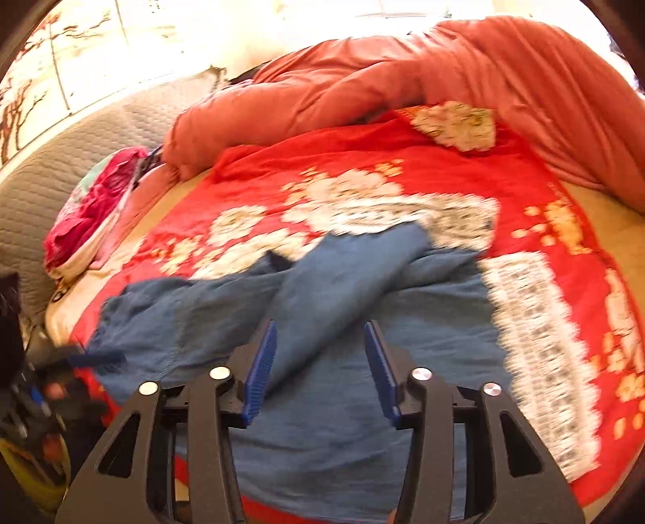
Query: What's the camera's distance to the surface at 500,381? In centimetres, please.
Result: 11.6 centimetres.
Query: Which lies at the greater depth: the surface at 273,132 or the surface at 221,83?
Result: The surface at 221,83.
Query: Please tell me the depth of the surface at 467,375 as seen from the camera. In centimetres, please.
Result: 13.0 centimetres.
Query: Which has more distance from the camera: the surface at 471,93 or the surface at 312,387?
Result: The surface at 471,93.
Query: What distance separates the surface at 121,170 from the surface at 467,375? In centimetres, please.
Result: 112.8 centimetres.
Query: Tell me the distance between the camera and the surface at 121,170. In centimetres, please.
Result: 68.0 centimetres.
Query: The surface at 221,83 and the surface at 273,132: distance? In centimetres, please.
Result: 161.7 centimetres.
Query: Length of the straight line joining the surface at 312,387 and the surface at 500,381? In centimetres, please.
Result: 12.7 centimetres.
